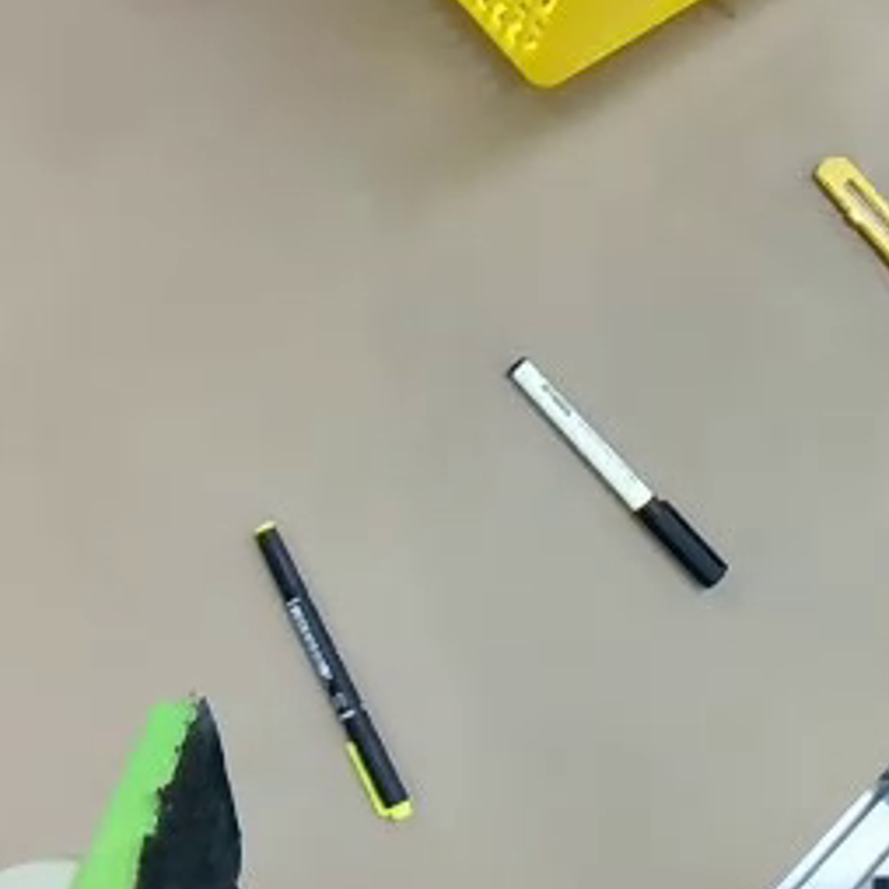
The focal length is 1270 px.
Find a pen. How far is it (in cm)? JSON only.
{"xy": [659, 512], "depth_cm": 57.0}
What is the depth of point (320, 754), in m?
0.496
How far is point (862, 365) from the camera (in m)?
0.640
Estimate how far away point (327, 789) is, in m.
0.491
